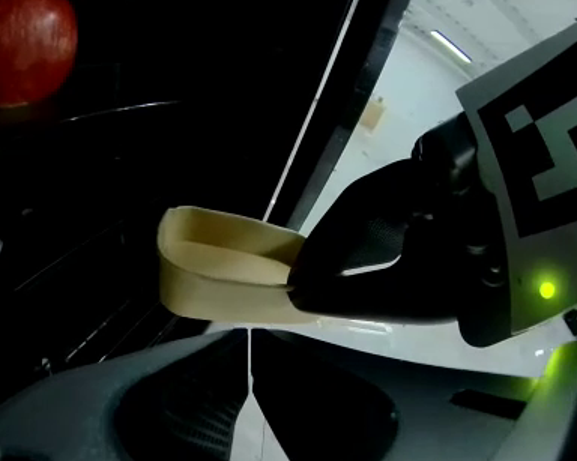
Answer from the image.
[INFO] depth at the spot at pixel <242, 225>: 25.3 cm.
[INFO] the spot at pixel <352, 262> depth: 14.4 cm.
[INFO] camera-nearest of the spot at pixel <200, 224> and the spot at pixel <56, 72>: The spot at pixel <56, 72>.
[INFO] depth reading for the spot at pixel <229, 262>: 23.7 cm.
[INFO] depth at the spot at pixel <182, 289>: 14.1 cm.
[INFO] straight-line distance the spot at pixel <182, 289> to the spot at pixel <200, 224>: 11.0 cm.
[INFO] range the spot at pixel <352, 262> to the spot at pixel <242, 225>: 14.5 cm.
[INFO] line length the spot at pixel <229, 262> to the spot at pixel <56, 72>: 21.9 cm.
